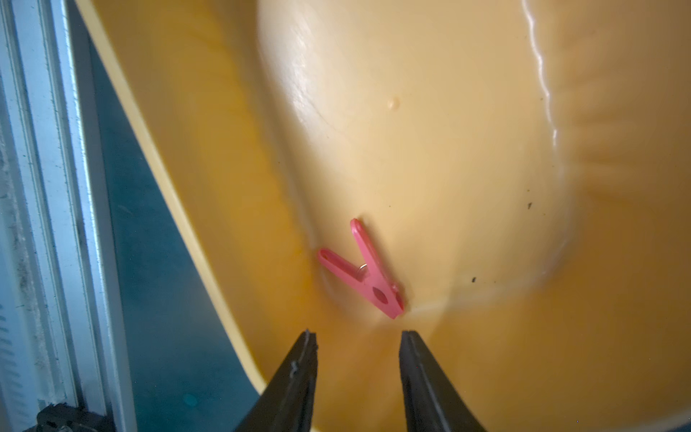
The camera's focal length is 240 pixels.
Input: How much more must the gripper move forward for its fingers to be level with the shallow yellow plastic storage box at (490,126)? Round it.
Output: The fingertips would come level with the shallow yellow plastic storage box at (490,126) after a forward move of 7 cm.
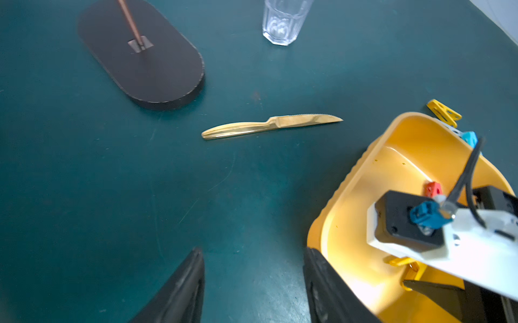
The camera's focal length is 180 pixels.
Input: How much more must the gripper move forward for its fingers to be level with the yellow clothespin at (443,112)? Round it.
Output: The fingertips would come level with the yellow clothespin at (443,112) after a forward move of 25 cm.
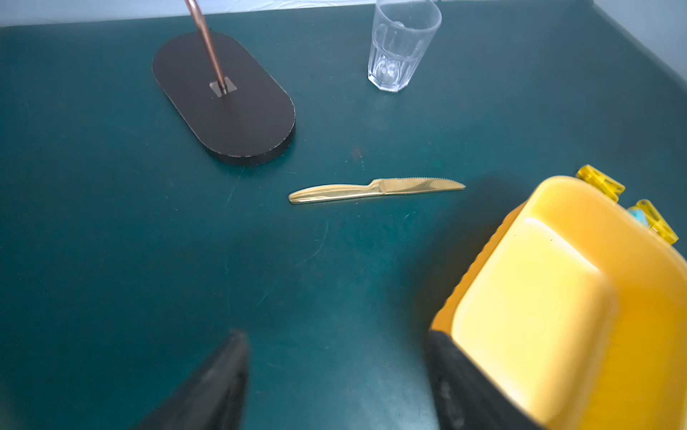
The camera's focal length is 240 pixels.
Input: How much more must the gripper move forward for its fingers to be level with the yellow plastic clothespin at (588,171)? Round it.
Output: The fingertips would come level with the yellow plastic clothespin at (588,171) after a forward move of 25 cm.
